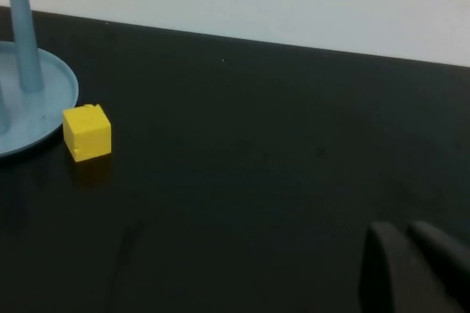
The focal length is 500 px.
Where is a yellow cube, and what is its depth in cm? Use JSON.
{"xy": [87, 125], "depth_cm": 33.7}
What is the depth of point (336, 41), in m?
0.495
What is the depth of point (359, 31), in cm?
48.7
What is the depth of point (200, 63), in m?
0.454
